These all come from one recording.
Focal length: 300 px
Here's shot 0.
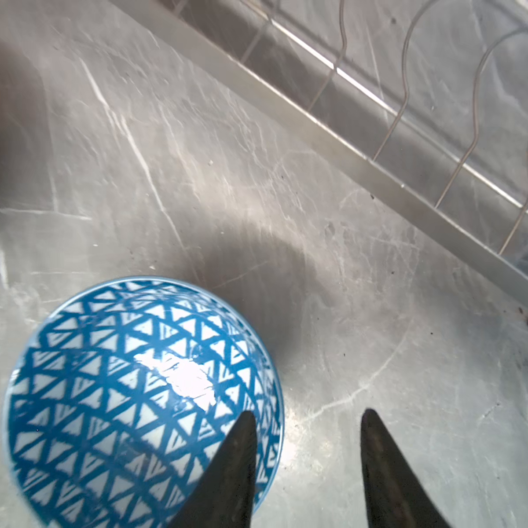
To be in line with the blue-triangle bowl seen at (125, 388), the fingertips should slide 3.7 inches to the left.
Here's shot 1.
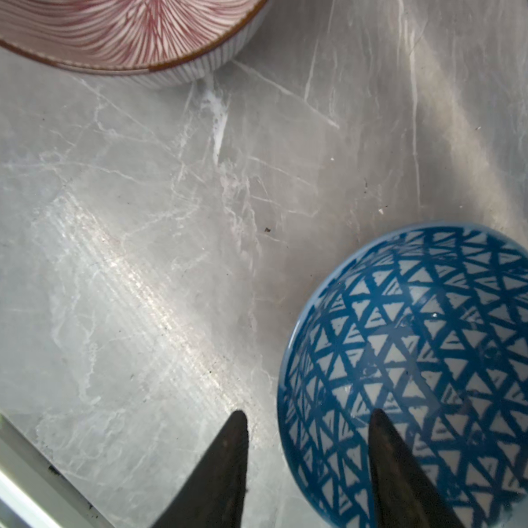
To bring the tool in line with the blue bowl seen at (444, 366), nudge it right.
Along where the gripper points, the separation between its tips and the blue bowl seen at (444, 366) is 1.9 inches.
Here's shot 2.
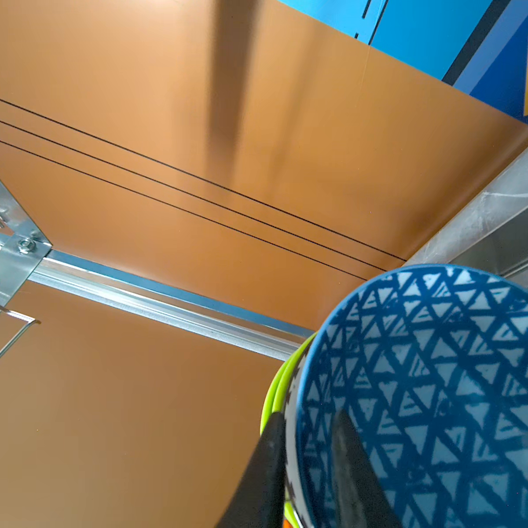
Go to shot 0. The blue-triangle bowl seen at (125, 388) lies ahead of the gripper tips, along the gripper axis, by 1.7 inches.
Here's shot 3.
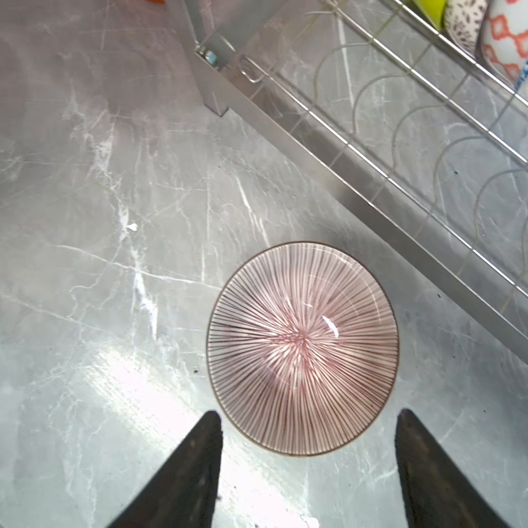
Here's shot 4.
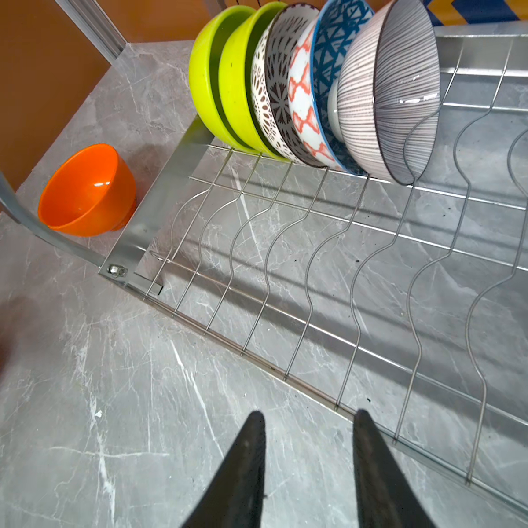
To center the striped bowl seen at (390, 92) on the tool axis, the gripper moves 2.7 inches to the right and 3.7 inches up.
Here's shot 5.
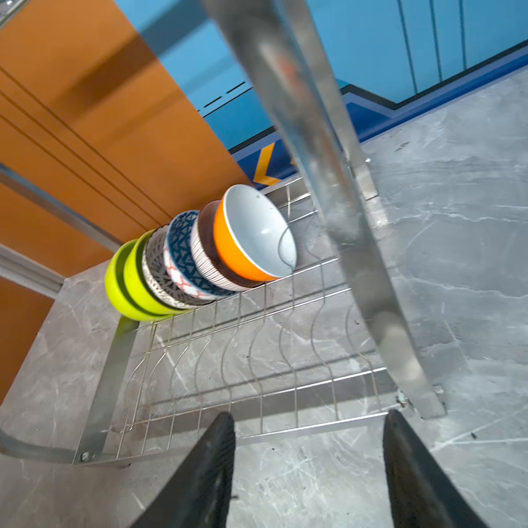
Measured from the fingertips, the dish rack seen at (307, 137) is 3.9 inches away.
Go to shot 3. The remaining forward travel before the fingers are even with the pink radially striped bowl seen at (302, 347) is 4.3 inches.
